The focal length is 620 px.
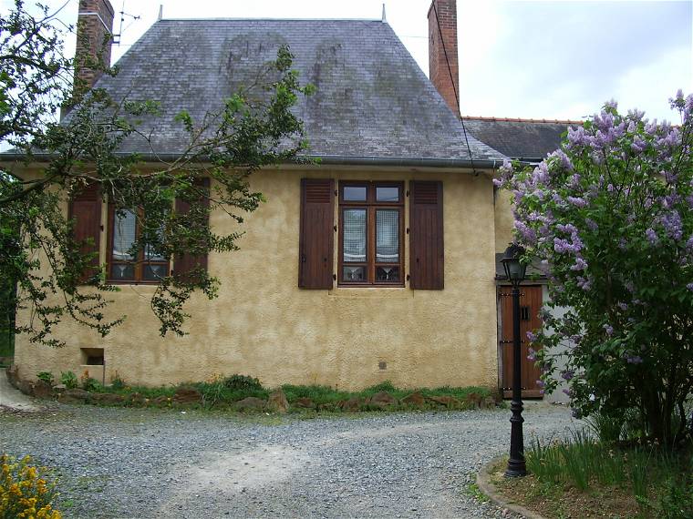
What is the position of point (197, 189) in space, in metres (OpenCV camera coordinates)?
(-1.36, -0.63, 5.68)

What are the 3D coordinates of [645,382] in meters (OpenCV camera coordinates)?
(2.65, 1.09, 5.53)

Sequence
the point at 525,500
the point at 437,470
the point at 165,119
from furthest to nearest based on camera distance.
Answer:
the point at 165,119 > the point at 437,470 > the point at 525,500

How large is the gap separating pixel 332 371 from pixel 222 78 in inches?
247

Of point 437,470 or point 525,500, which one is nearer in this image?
point 525,500

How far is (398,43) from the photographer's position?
44.7 feet

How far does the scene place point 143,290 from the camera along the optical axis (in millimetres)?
11031

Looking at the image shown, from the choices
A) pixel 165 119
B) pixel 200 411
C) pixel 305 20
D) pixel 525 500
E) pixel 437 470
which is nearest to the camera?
pixel 525 500

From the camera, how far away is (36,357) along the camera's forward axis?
430 inches

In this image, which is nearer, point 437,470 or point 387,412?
point 437,470

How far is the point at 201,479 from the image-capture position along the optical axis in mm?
6016

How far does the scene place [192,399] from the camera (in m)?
10.0

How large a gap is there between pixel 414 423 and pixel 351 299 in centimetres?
283

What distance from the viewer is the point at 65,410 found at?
9.49 metres

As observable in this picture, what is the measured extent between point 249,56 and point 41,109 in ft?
27.7

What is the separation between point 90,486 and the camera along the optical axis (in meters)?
5.67

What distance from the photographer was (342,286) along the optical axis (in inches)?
441

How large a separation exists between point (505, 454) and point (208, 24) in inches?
442

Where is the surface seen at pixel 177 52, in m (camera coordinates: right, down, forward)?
(-3.57, -4.37, 13.16)

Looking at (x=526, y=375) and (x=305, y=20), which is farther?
(x=305, y=20)

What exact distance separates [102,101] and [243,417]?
534 centimetres

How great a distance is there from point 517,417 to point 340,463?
1952 mm

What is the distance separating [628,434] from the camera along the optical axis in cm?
603
